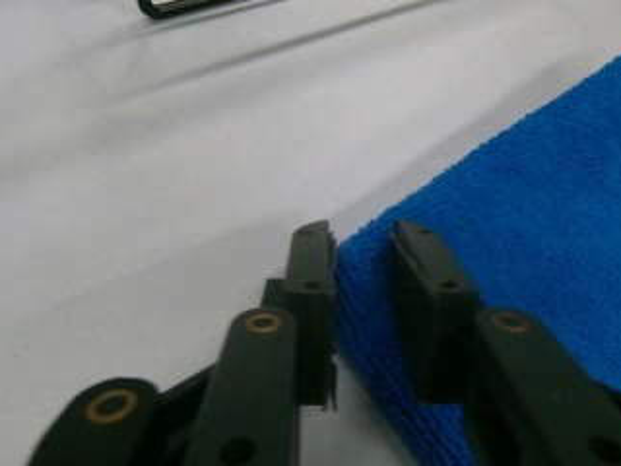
What's the distance from my viewpoint to the spot at [592, 35]? Round it. Say it as you would aloud.
eighteen centimetres
Work out whether the spot at [127, 352] or the spot at [457, 395] is the more distant one.
the spot at [127, 352]
Point to the blue towel.
[585, 224]
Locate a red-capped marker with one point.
not found
